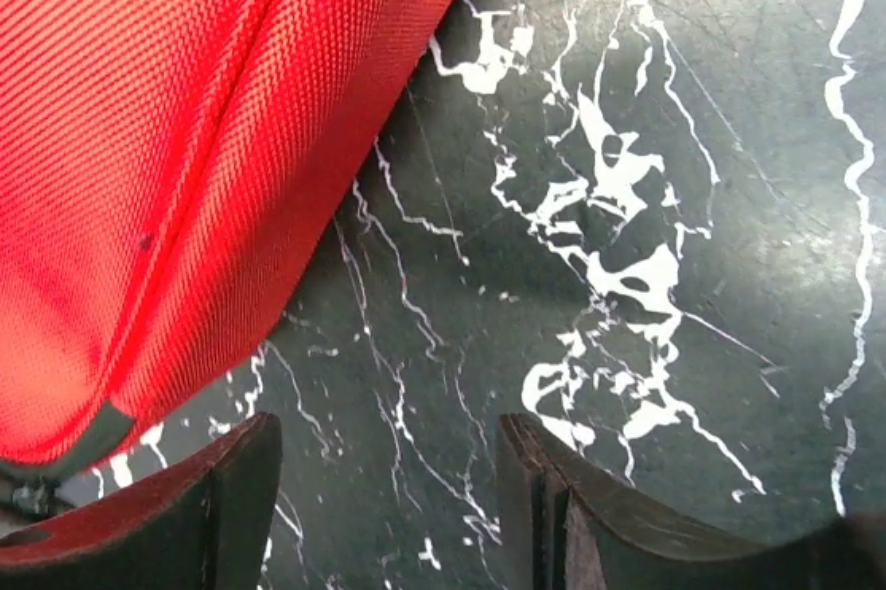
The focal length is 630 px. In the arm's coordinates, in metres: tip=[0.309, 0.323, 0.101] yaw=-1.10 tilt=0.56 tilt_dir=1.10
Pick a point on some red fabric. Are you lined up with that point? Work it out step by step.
Red fabric: at (142, 140)
Going straight down, the gripper lands at: (474, 308)
Error right in the picture: about -0.060 m
Error up in the picture: about 0.062 m
Picture right, in the arm's axes = (cos(yaw), sin(yaw)) = (cos(-1.10), sin(-1.10)) = (0.454, -0.891)
Picture up, in the arm's axes = (-sin(yaw), cos(yaw)) = (0.891, 0.454)
Move = error right * picture right + error up * picture up = -0.060 * (0.454, -0.891) + 0.062 * (0.891, 0.454) = (0.028, 0.082) m
Goal = tip + move = (0.309, 0.323) + (0.028, 0.082) = (0.337, 0.405) m
Distance to move = sqrt(0.028^2 + 0.082^2) = 0.087 m
Lined up (within 0.02 m)? 0.087 >= 0.02, so no
